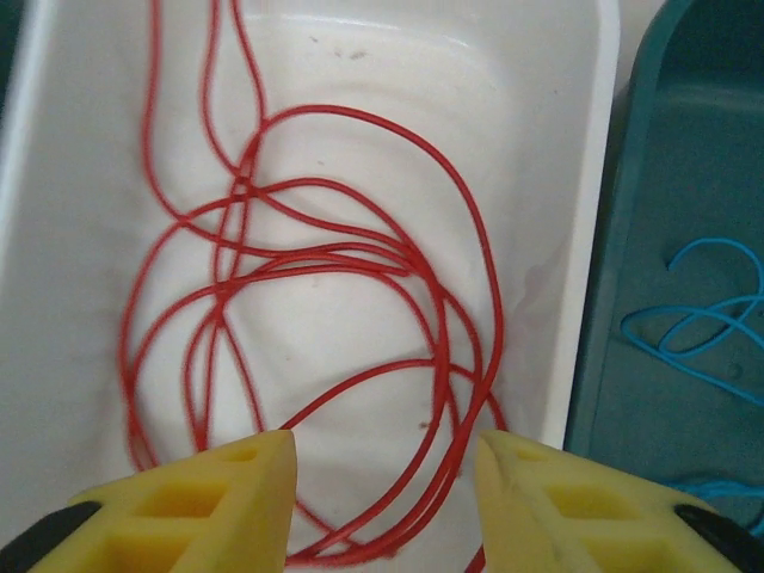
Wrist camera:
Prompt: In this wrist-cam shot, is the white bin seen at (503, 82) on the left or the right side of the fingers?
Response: right

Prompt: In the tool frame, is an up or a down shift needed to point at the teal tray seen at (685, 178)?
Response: up

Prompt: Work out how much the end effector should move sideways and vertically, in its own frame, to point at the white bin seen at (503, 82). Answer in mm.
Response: right by 45 mm; up by 61 mm

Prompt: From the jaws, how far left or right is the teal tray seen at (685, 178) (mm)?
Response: right by 117 mm

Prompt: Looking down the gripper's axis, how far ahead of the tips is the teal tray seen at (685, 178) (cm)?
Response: 11.4 cm

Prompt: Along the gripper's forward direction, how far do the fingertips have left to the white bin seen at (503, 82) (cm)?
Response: 12.9 cm

